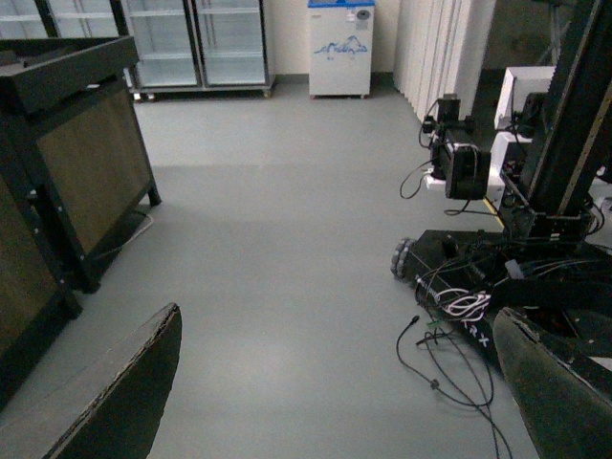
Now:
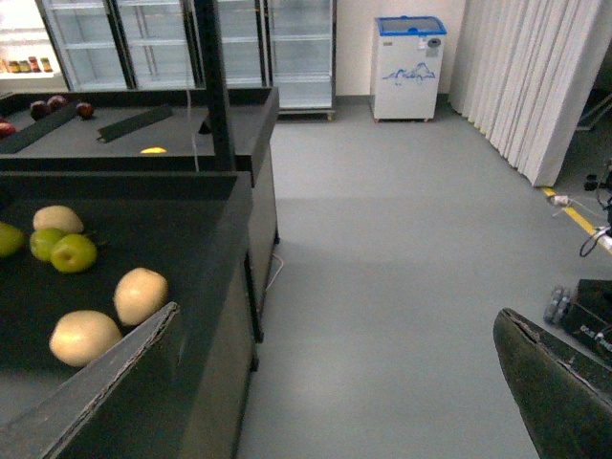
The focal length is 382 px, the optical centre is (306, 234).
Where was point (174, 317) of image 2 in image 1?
on the gripper
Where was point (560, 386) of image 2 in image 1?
on the gripper
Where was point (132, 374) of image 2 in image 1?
on the gripper
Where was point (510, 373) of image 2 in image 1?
on the gripper
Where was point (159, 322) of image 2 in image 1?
on the gripper
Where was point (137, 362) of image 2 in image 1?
on the gripper
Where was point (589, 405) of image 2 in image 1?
on the gripper
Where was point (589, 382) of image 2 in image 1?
on the gripper
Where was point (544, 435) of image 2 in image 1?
on the gripper
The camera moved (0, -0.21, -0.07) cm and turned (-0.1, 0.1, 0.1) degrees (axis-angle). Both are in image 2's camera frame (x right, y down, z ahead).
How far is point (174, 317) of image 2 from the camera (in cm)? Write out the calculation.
In image 1: it moves with the camera, so can't triangulate
Estimated depth ≈ 9.6 cm
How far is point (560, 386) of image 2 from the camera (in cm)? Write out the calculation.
In image 1: it moves with the camera, so can't triangulate
Estimated depth ≈ 7.7 cm
